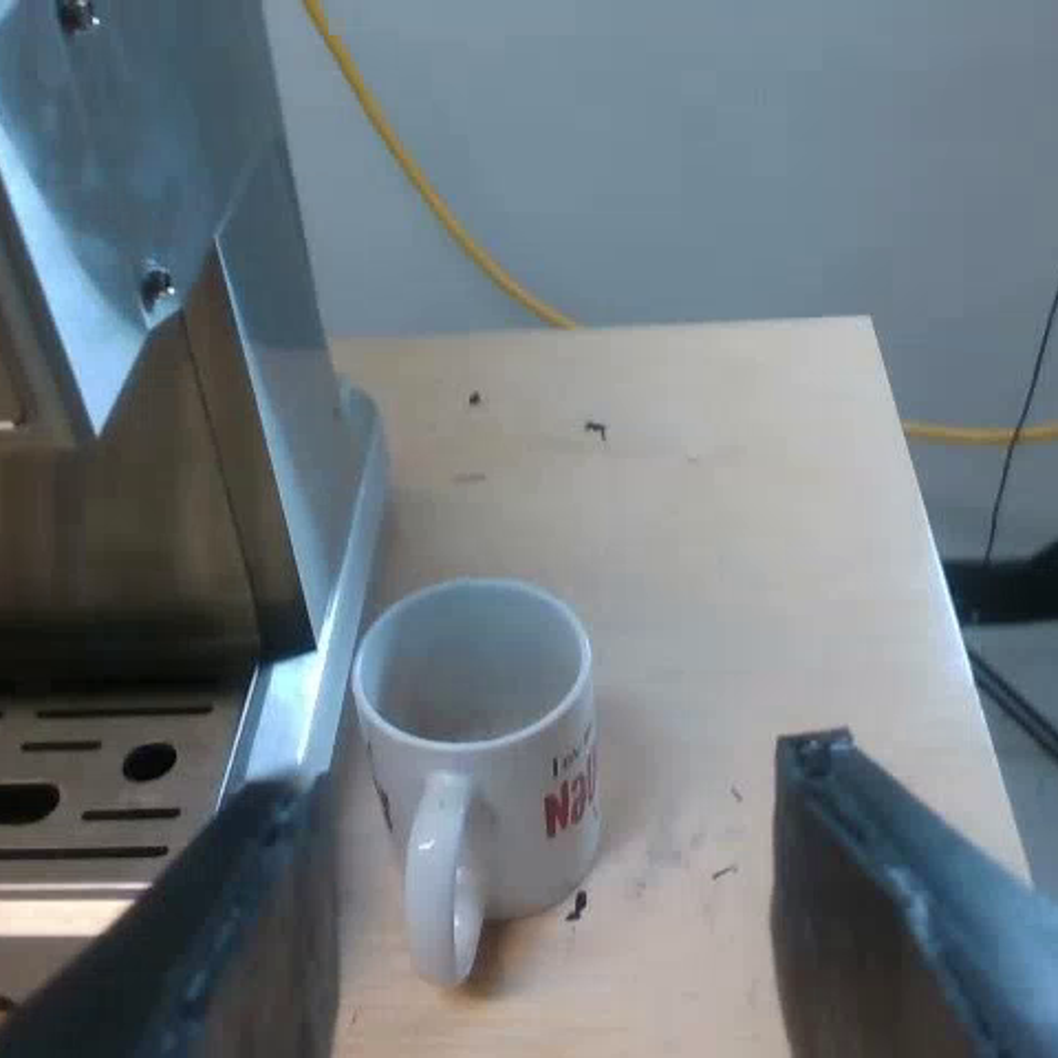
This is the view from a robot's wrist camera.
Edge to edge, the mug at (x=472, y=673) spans 76 millimetres.
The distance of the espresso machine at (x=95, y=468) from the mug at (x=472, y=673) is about 153 millimetres.
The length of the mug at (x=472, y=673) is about 121 millimetres.
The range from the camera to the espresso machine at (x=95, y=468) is 477 millimetres.
